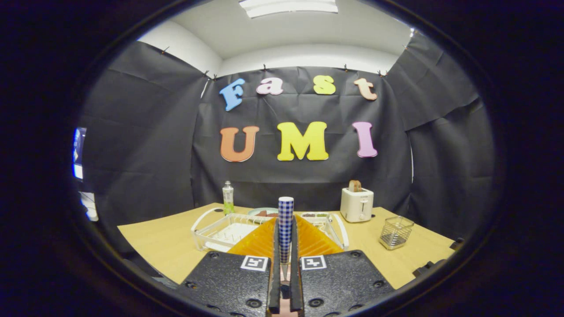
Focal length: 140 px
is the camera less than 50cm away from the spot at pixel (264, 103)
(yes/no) No.
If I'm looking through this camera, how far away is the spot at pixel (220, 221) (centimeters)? 42.8
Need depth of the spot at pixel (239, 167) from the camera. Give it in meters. 1.001
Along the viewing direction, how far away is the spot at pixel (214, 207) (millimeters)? 834
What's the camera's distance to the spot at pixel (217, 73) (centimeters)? 120.6
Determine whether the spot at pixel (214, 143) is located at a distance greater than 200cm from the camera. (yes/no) No.
